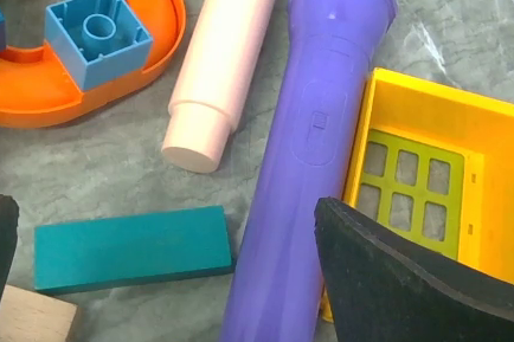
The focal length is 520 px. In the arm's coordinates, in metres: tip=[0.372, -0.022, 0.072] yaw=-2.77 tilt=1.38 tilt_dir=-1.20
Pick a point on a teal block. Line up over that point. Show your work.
Teal block: pixel (130, 249)
Going straight down, the gripper lands at: (168, 260)
Gap right in the picture ~ -0.014 m
Gap up in the picture ~ 0.005 m
Picture right, in the arm's axes = (cos(yaw), sin(yaw)) = (cos(-2.77), sin(-2.77)) = (-0.932, -0.363)
Picture up, in the arm's axes = (-sin(yaw), cos(yaw)) = (0.363, -0.932)
Move = gap right * picture right + gap up * picture up = -0.014 * (-0.932, -0.363) + 0.005 * (0.363, -0.932) = (0.015, 0.000) m
Goal = tip + move = (0.372, -0.022) + (0.015, 0.000) = (0.387, -0.022) m
Distance to move = sqrt(0.015**2 + 0.000**2) = 0.015 m
Already lined up (within 0.02 m)? 0.015 < 0.02, so yes
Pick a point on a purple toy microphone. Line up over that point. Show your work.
Purple toy microphone: pixel (301, 182)
Going straight down, the gripper lands at: (168, 260)
Gap right in the picture ~ 0.049 m
Gap up in the picture ~ 0.025 m
Picture right, in the arm's axes = (cos(yaw), sin(yaw)) = (cos(-2.77), sin(-2.77)) = (-0.932, -0.363)
Picture up, in the arm's axes = (-sin(yaw), cos(yaw)) = (0.363, -0.932)
Move = gap right * picture right + gap up * picture up = 0.049 * (-0.932, -0.363) + 0.025 * (0.363, -0.932) = (-0.037, -0.041) m
Goal = tip + move = (0.372, -0.022) + (-0.037, -0.041) = (0.335, -0.063) m
Distance to move = sqrt((-0.037)**2 + (-0.041)**2) = 0.055 m
Already lined up (within 0.02 m)? 0.055 >= 0.02, so no
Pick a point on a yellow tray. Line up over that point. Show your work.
Yellow tray: pixel (441, 172)
Going straight down, the gripper lands at: (168, 260)
Gap right in the picture ~ 0.119 m
Gap up in the picture ~ 0.045 m
Picture right, in the arm's axes = (cos(yaw), sin(yaw)) = (cos(-2.77), sin(-2.77)) = (-0.932, -0.363)
Picture up, in the arm's axes = (-sin(yaw), cos(yaw)) = (0.363, -0.932)
Move = gap right * picture right + gap up * picture up = 0.119 * (-0.932, -0.363) + 0.045 * (0.363, -0.932) = (-0.095, -0.085) m
Goal = tip + move = (0.372, -0.022) + (-0.095, -0.085) = (0.277, -0.107) m
Distance to move = sqrt((-0.095)**2 + (-0.085)**2) = 0.127 m
Already lined up (within 0.02 m)? 0.127 >= 0.02, so no
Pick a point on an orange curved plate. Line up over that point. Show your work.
Orange curved plate: pixel (165, 14)
Going straight down, the gripper lands at: (168, 260)
Gap right in the picture ~ -0.004 m
Gap up in the picture ~ 0.117 m
Picture right, in the arm's axes = (cos(yaw), sin(yaw)) = (cos(-2.77), sin(-2.77)) = (-0.932, -0.363)
Picture up, in the arm's axes = (-sin(yaw), cos(yaw)) = (0.363, -0.932)
Move = gap right * picture right + gap up * picture up = -0.004 * (-0.932, -0.363) + 0.117 * (0.363, -0.932) = (0.046, -0.108) m
Goal = tip + move = (0.372, -0.022) + (0.046, -0.108) = (0.418, -0.130) m
Distance to move = sqrt(0.046**2 + (-0.108)**2) = 0.117 m
Already lined up (within 0.02 m)? 0.117 >= 0.02, so no
